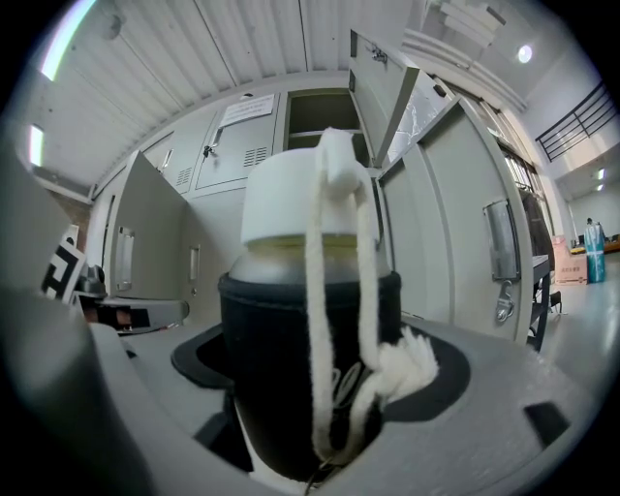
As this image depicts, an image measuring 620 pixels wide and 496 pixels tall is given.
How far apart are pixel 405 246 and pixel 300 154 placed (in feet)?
0.905

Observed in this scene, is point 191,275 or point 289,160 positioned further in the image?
point 191,275

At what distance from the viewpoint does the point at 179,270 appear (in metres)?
0.333

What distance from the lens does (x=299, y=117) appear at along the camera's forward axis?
1.695 feet

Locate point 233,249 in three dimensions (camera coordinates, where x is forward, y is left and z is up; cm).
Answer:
(32.8, 18.9, -1.5)

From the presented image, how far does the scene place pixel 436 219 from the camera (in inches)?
7.13

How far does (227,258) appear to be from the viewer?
0.326m

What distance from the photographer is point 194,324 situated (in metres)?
0.308

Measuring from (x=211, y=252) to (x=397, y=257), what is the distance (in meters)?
0.446

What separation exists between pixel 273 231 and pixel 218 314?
0.367 meters

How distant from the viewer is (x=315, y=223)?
69 millimetres

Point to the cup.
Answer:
(310, 368)

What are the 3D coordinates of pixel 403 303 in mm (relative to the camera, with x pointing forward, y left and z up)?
(262, -190, -126)

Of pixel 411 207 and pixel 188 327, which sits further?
pixel 188 327

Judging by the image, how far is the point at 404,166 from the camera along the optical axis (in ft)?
0.793

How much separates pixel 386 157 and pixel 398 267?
0.276 m

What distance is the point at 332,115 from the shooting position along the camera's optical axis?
0.511 m

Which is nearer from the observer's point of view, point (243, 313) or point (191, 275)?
point (243, 313)
